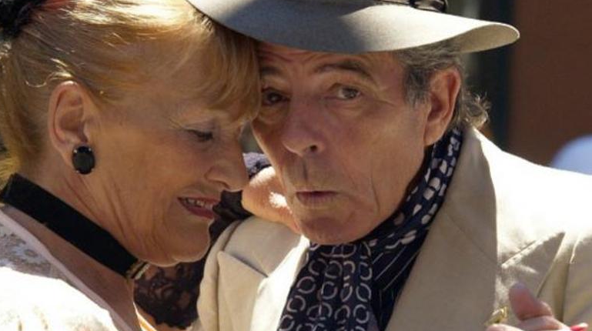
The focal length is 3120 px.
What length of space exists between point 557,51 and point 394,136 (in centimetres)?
552

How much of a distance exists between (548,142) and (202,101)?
6141mm

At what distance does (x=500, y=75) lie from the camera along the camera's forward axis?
10.8 metres

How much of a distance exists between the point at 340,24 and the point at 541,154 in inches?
229

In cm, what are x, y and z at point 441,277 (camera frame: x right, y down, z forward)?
(24, 19, 517)

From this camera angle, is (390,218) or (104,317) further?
(390,218)

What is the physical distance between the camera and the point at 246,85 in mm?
4855

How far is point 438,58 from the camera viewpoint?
5225 millimetres

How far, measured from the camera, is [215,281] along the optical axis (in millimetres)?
5846

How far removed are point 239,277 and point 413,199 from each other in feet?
1.71

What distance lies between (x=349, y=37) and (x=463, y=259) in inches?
18.7

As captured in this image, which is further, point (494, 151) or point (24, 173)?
point (494, 151)

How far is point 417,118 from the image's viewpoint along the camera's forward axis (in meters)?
5.21

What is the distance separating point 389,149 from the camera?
5160 millimetres

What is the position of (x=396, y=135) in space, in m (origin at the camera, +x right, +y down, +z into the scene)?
(0.17, -0.05, 5.17)

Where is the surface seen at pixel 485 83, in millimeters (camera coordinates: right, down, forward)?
(663, -287, 10935)

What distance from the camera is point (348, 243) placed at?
5.24 m

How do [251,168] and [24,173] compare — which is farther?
[251,168]

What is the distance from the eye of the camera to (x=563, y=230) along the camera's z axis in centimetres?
503

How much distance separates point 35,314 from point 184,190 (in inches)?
27.6

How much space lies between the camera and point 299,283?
17.7ft
